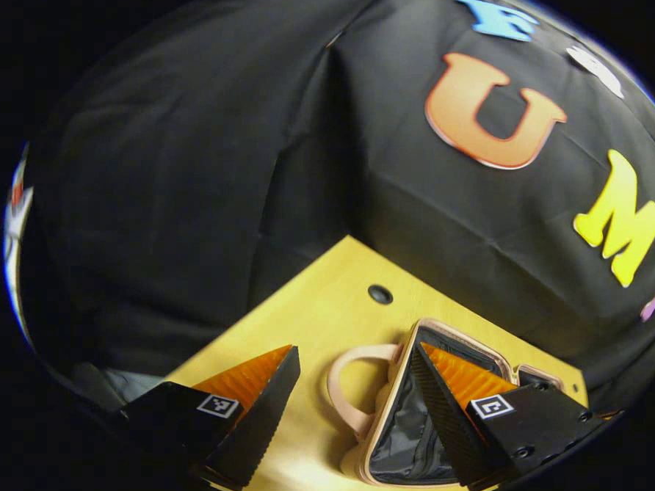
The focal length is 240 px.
The image puts the spot at pixel (336, 182) at a depth of 519 mm.
The image puts the spot at pixel (211, 304) at a depth of 600 mm.
The image puts the spot at pixel (181, 216) at a depth of 440 mm.
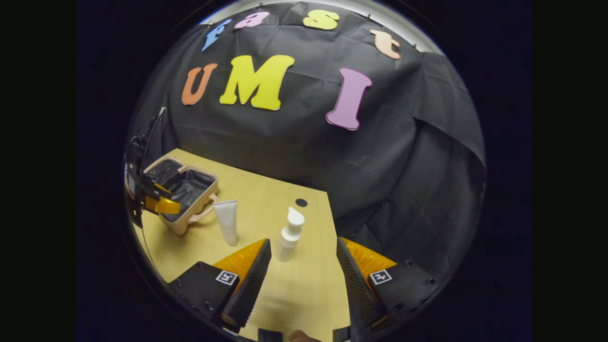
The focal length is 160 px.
The image puts the spot at pixel (320, 193) at a depth of 736 mm.
The image puts the spot at pixel (383, 274) at a depth of 63 mm.
The image puts the spot at pixel (392, 91) at a depth of 512 mm.
